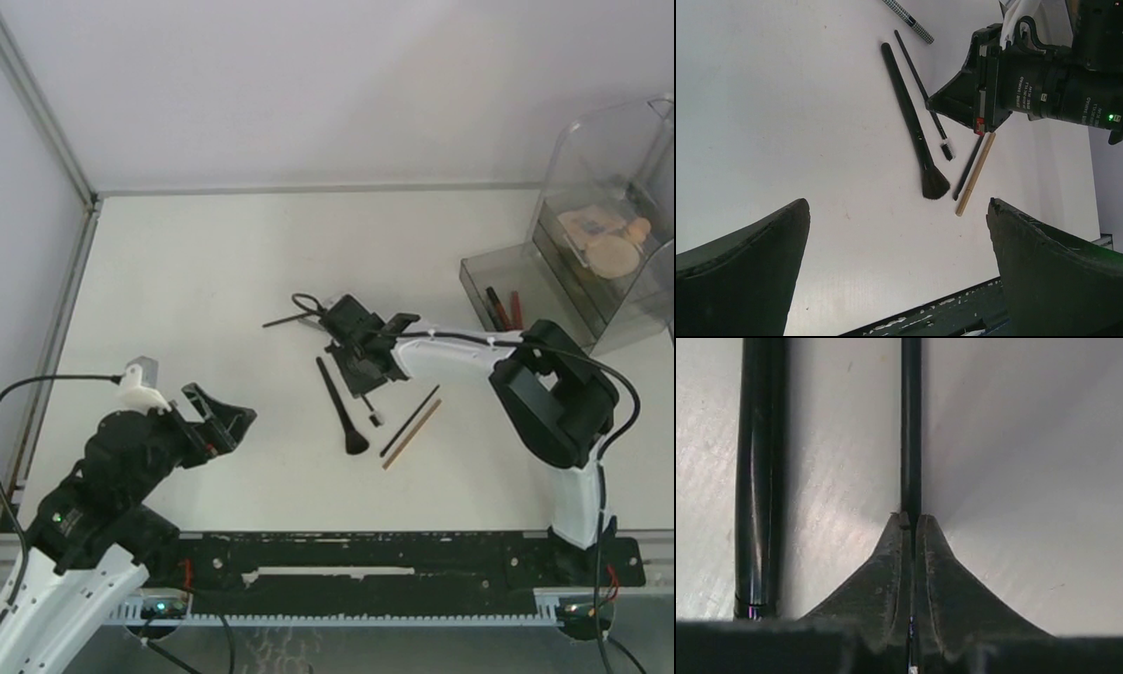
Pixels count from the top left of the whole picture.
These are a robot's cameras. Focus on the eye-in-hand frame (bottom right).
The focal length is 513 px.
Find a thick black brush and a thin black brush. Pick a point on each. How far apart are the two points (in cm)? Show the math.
Thick black brush: at (765, 394), depth ≈ 13.2 cm
Thin black brush: at (911, 358), depth ≈ 13.5 cm
Difference in the image plane ≈ 3.9 cm
Depth difference = 13.5 − 13.2 = 0.3 cm
Total distance = √(difference in the image plane² + depth difference²) = √(3.9² + 0.3²) = 3.9 cm
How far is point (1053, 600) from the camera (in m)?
0.163
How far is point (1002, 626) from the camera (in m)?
0.078
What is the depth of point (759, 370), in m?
0.130
